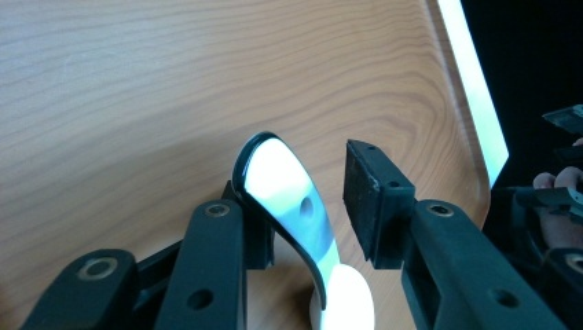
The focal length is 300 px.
Which one is farther, camera-wise: the spot at pixel (501, 169) or the spot at pixel (146, 228)?
=> The spot at pixel (501, 169)
Pick the farther one: the spot at pixel (392, 69) or the spot at pixel (316, 253).
=> The spot at pixel (392, 69)
the spot at pixel (26, 29) vs the spot at pixel (176, 80), which is further away
=> The spot at pixel (176, 80)
